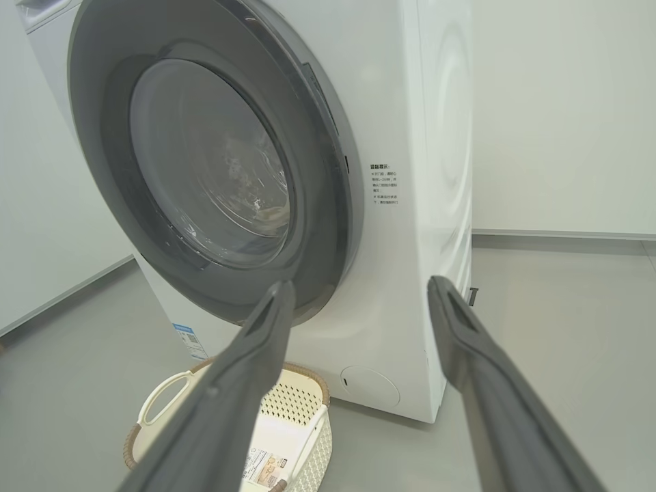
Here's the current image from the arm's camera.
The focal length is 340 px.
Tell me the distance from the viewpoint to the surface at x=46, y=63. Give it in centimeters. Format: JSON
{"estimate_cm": 56.4}

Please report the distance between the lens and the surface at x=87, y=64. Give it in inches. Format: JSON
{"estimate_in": 19.0}

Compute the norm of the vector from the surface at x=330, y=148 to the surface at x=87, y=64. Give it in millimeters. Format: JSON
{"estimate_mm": 391}

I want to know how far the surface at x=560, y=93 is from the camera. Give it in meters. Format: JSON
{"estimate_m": 0.769}

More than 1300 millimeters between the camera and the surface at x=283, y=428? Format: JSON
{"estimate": false}

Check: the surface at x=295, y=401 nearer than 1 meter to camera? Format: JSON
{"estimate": true}

